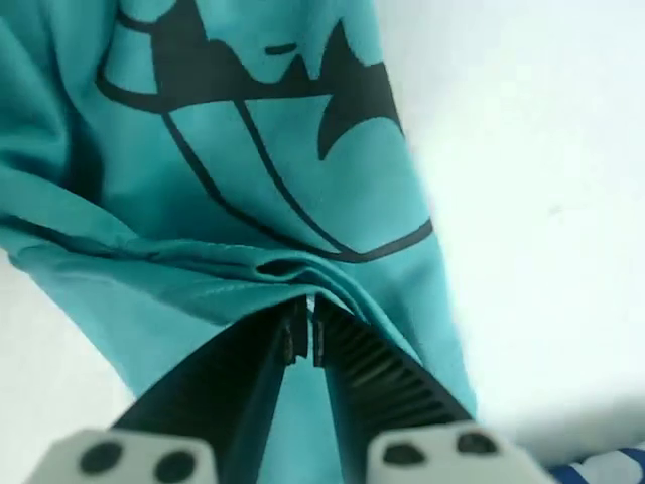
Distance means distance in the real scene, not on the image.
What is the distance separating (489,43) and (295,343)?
0.10m

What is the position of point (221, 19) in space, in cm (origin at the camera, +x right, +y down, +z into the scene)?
(-2.9, -5.8, 11.9)

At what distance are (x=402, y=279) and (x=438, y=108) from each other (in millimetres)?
55

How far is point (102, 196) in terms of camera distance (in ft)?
0.43

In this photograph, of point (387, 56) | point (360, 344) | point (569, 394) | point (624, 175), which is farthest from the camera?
point (569, 394)

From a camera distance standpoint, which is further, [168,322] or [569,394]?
[569,394]

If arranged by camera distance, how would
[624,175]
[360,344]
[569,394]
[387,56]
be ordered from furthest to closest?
[569,394] > [624,175] > [387,56] > [360,344]

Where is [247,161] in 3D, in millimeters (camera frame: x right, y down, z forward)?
(-25, -23, 132)

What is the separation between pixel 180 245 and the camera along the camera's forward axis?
0.437 feet

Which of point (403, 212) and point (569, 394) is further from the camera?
point (569, 394)

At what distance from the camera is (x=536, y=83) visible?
142mm

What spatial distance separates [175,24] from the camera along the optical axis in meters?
0.12

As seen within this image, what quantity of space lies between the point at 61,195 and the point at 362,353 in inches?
3.62

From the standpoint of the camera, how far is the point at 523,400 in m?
0.18

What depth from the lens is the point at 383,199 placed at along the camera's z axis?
0.443 feet

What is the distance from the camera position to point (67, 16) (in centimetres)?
11.4

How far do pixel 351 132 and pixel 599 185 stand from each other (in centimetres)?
9.0

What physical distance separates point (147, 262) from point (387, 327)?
0.08 meters

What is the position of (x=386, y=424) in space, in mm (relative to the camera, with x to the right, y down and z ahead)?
(10, 33, 84)

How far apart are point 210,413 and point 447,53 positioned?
11.7cm

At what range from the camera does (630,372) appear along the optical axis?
0.598 ft

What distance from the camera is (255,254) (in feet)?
0.44

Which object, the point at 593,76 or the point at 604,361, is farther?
the point at 604,361
